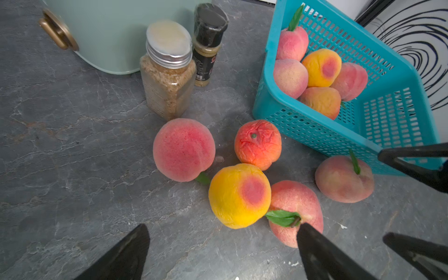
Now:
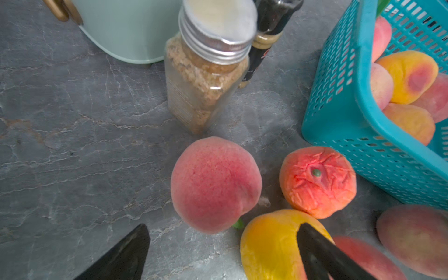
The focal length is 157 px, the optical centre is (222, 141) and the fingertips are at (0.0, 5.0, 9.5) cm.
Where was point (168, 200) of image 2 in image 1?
[153, 170]
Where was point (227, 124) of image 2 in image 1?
[195, 113]
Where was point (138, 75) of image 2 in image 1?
[122, 83]
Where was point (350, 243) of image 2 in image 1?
[283, 182]
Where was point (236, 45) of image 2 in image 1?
[179, 57]
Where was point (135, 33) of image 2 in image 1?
[117, 53]
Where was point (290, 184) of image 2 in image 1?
[238, 146]
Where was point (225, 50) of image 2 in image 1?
[174, 61]
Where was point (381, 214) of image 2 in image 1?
[317, 168]
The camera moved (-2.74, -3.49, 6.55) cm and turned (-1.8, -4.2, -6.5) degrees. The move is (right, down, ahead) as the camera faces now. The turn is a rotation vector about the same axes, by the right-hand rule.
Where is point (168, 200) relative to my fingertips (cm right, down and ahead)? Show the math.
Same point in image 1: (153, 170)
Lens distortion: small
With the camera's turn undone = (153, 170) rotated by (1.8, 4.2, 6.5) degrees = (164, 157)
Shift in y = 157 − 200 = -43 px
Pixels from centre = 157 − 141 = 16 px
Depth = (focal length × move down − pixels from centre × move ahead) ÷ shift = (157 × (-3.49) − 16 × 6.55) ÷ (-43) = (-547.93 − 104.8) ÷ (-43) = -652.73 ÷ (-43) = 15.2 cm
Right of the camera ≈ -5.3 cm
Down from the camera ≈ 5.4 cm
Offset = (right, down, depth) − fingertips = (-5.3, 5.4, 15.2) − (0.0, 5.0, 9.5) = (-5.3, 0.4, 5.7) cm
If I closed now, would that point be between the fingertips? no
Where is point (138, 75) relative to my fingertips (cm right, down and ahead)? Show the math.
Same point in image 1: (122, 83)
Lens distortion: small
With the camera's turn undone = (122, 83) rotated by (1.8, 4.2, 6.5) degrees = (143, 70)
Shift in x = 143 − 138 = 5 px, too small to triangulate
Depth by eye ≈ 17.8 cm
Right of the camera ≈ -9.6 cm
Down from the camera ≈ -7.1 cm
Offset = (right, down, depth) − fingertips = (-9.6, -7.1, 17.8) − (0.0, 5.0, 9.5) = (-9.6, -12.1, 8.3) cm
If I closed now, would that point be between the fingertips? no
